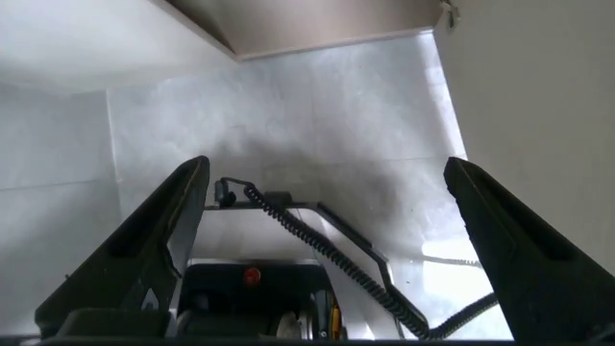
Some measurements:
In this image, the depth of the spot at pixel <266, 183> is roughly 81.8 centimetres.
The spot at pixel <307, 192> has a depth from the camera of 80.8 centimetres.
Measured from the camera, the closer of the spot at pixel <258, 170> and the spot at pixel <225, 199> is the spot at pixel <225, 199>.
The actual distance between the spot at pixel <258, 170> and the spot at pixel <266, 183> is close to 4.0 centimetres.
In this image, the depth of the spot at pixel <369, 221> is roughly 80.0 centimetres.
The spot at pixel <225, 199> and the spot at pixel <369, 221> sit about 38.5 centimetres from each other.
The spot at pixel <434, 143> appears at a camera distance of 75.2 centimetres.
